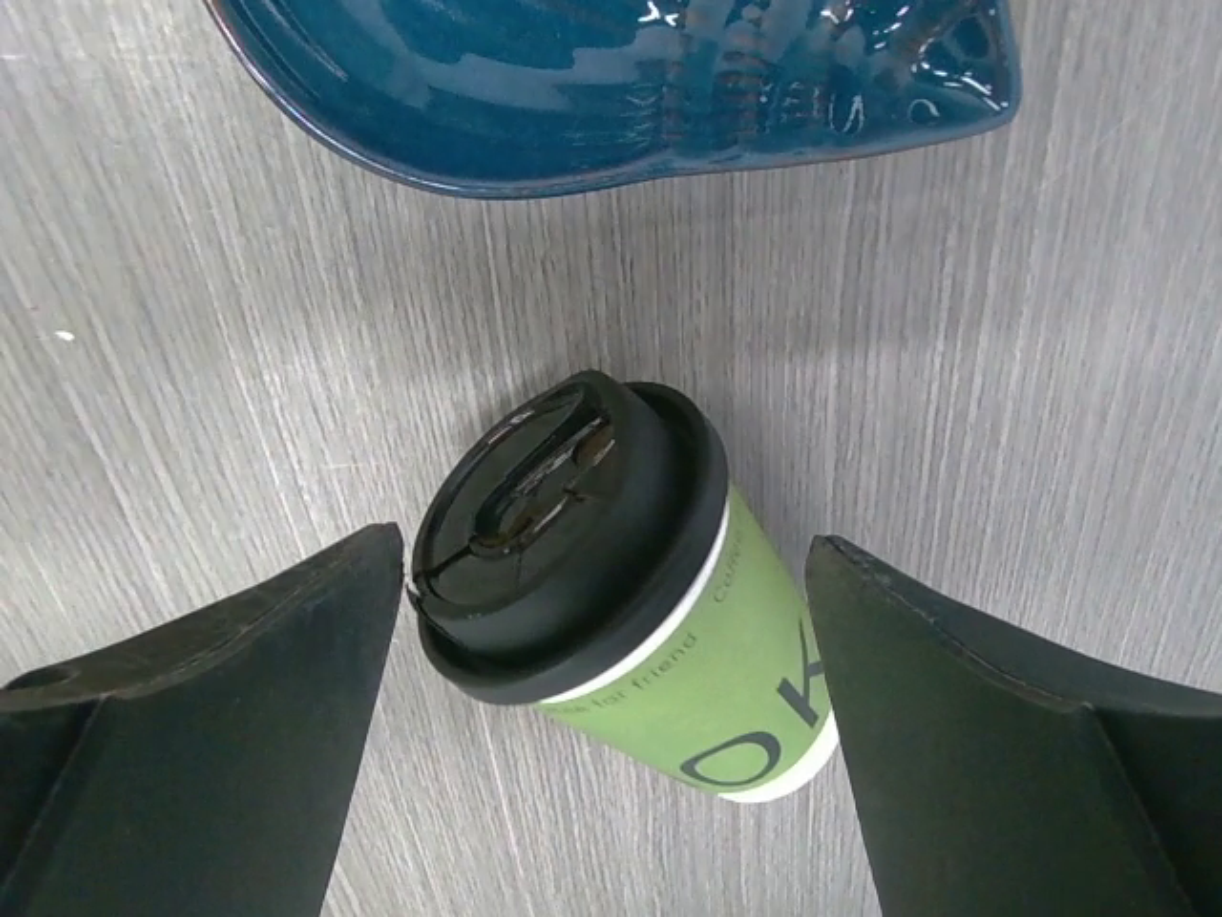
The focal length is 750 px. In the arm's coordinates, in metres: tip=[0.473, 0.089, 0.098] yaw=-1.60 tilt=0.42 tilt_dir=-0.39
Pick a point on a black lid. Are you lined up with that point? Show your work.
Black lid: at (575, 524)
Going straight down, the gripper lands at: (599, 548)
Offset right in the image ≈ -0.004 m
Offset up in the image ≈ 0.002 m
Image right, in the arm's axes = (cos(yaw), sin(yaw)) = (cos(-1.60), sin(-1.60)) = (-0.029, -1.000)
Image up, in the arm's axes = (-sin(yaw), cos(yaw)) = (1.000, -0.029)
Move = offset right × image right + offset up × image up = -0.004 × (-0.029, -1.000) + 0.002 × (1.000, -0.029) = (0.002, 0.004) m
Target = tip + move = (0.473, 0.089) + (0.002, 0.004) = (0.475, 0.093) m
Distance to move = √(0.002² + 0.004²) = 0.004 m
Lined up (within 0.02 m)? 0.004 < 0.02, so yes
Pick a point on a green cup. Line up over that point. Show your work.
Green cup: at (600, 581)
Going straight down, the gripper lands at: (599, 548)
Offset right in the image ≈ -0.001 m
Offset up in the image ≈ -0.007 m
Image right, in the arm's axes = (cos(yaw), sin(yaw)) = (cos(-1.60), sin(-1.60)) = (-0.029, -1.000)
Image up, in the arm's axes = (-sin(yaw), cos(yaw)) = (1.000, -0.029)
Move = offset right × image right + offset up × image up = -0.001 × (-0.029, -1.000) + (-0.007) × (1.000, -0.029) = (-0.007, 0.001) m
Target = tip + move = (0.473, 0.089) + (-0.007, 0.001) = (0.466, 0.090) m
Distance to move = √((-0.007)² + 0.001²) = 0.007 m
Lined up before moving (within 0.02 m)? 0.007 < 0.02, so yes
